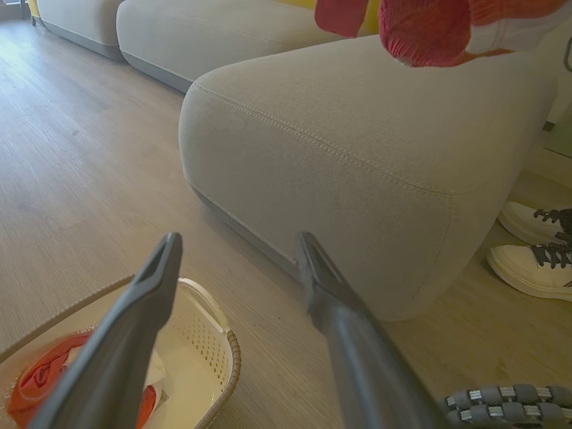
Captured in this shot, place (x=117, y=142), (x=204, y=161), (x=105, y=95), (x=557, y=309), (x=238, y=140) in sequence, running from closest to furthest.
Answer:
(x=238, y=140) → (x=204, y=161) → (x=557, y=309) → (x=117, y=142) → (x=105, y=95)

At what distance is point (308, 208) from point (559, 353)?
0.613 m

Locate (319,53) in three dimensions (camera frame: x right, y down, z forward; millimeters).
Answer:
(71, -342, 624)

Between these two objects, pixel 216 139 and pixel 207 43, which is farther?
pixel 207 43

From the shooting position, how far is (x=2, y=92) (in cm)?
115.3

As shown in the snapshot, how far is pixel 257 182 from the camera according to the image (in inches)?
19.84

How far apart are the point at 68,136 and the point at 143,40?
611 millimetres

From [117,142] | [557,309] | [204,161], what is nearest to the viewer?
[204,161]

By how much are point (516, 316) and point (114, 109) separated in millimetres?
1459

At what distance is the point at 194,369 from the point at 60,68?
5.849 feet

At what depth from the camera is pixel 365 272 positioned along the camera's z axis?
436mm

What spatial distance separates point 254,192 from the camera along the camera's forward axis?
52.1cm

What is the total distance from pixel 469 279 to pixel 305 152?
1.861ft

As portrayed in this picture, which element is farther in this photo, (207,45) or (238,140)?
(207,45)

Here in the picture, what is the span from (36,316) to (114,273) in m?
0.157

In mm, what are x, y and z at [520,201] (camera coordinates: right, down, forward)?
(764, -43, 1036)

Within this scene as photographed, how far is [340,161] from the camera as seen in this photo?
0.404 metres

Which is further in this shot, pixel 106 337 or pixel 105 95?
pixel 105 95

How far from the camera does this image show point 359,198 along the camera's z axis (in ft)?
1.302

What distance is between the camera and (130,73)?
1.469 m

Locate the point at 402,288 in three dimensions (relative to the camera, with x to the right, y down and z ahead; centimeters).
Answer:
(15.8, 10.1, 42.7)

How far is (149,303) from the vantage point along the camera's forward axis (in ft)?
0.240

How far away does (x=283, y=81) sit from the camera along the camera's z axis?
50.4 cm
